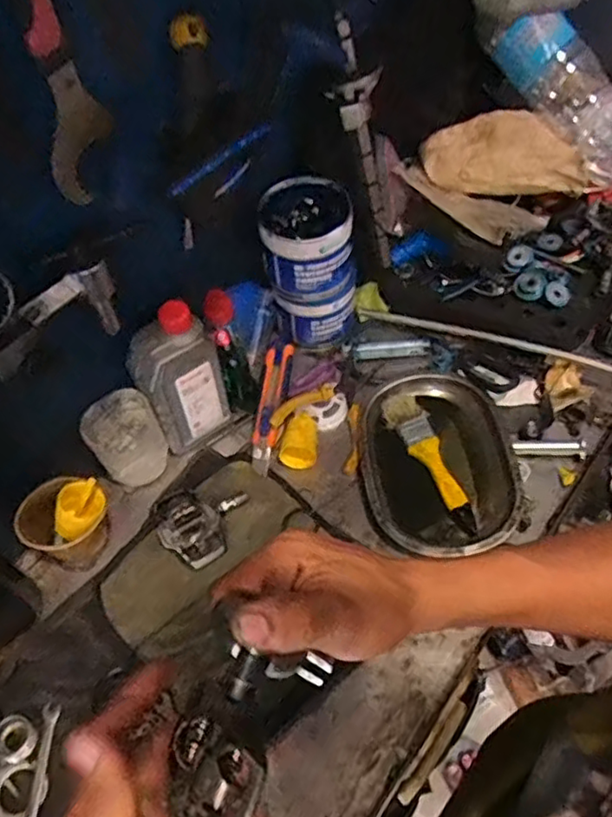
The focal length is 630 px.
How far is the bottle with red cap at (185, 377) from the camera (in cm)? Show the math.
Endpoints: (160, 306), (226, 427)
Actual span ≈ 14.4 cm
Span in pixels = √((226 − 160)² + (427 − 306)²) = 138 px
Depth = focal length × actual span ÷ span in pixels = 630 × 14.4 ÷ 138 = 65.7 cm
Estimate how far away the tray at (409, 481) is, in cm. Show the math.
Endpoints: (441, 374), (441, 558)
Actual span ≈ 20.5 cm
Span in pixels = 558 − 374 = 184 px
Depth = focal length × actual span ÷ span in pixels = 630 × 20.5 ÷ 184 = 70.2 cm
